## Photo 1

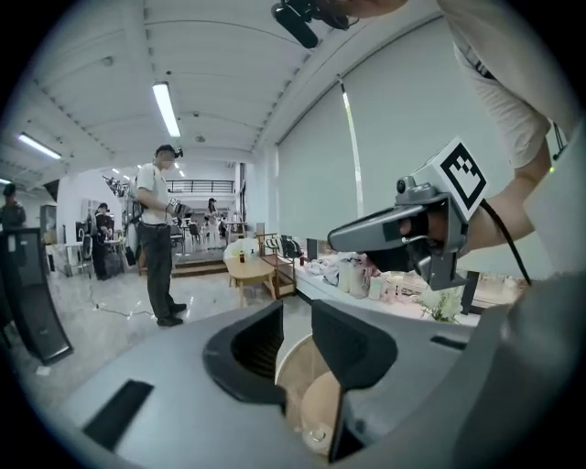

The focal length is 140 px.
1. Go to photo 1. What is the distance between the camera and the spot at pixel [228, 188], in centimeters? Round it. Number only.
548
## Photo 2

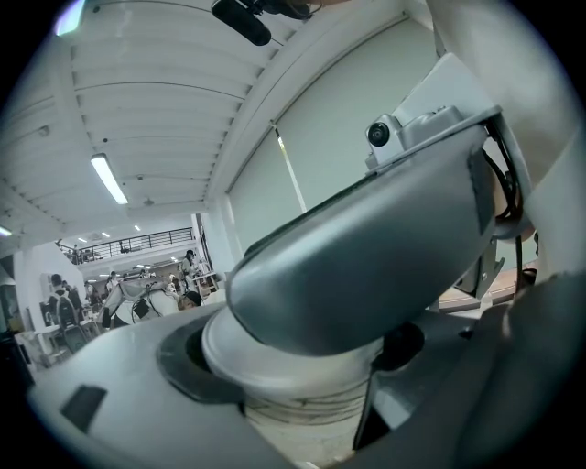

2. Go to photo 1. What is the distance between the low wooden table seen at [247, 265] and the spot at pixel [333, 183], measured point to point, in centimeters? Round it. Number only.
142
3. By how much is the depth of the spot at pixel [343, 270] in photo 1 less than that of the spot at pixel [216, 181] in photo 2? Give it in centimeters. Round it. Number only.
127
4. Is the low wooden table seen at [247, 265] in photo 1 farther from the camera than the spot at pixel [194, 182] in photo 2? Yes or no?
No.
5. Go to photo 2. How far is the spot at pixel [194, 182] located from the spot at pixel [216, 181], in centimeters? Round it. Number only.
60
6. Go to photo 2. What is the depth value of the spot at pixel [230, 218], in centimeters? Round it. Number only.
267
